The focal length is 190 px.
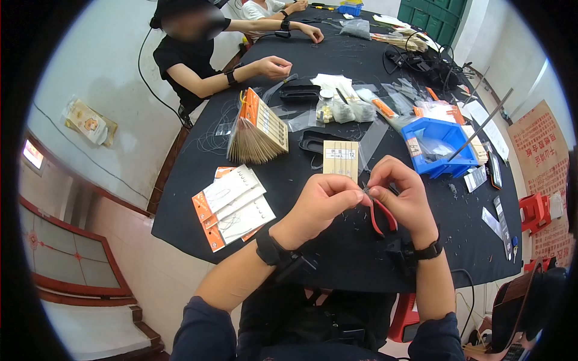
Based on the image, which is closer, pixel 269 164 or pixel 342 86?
pixel 269 164

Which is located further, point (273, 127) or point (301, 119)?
point (301, 119)

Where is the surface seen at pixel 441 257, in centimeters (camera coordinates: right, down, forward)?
(22.8, 10.6, 22.1)

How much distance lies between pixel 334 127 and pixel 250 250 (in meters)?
0.323

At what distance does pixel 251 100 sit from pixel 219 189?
0.612ft

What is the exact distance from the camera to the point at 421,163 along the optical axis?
0.329m

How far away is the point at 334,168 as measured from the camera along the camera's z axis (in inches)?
14.02

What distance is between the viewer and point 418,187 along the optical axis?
218mm

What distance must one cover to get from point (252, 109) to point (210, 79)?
33.1 cm

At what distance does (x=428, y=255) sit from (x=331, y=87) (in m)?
0.471

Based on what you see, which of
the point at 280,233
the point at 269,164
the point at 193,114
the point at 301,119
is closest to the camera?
the point at 280,233

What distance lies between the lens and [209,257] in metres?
0.312

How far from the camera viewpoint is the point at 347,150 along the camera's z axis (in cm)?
35.1

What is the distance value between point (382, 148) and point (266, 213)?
0.975ft

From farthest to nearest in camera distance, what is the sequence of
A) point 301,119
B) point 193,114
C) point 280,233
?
1. point 193,114
2. point 301,119
3. point 280,233

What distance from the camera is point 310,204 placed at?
235 mm

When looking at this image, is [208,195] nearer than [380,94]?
Yes

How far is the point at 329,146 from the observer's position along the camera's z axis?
35.6 cm

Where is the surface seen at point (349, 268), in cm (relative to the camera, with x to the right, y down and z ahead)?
(9.2, 14.0, 31.1)

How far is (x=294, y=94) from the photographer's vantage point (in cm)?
45.0

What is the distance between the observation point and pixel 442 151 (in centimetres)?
32.5

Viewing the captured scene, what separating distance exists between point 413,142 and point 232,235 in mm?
430

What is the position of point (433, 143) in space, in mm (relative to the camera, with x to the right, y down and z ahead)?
(322, -117, 348)
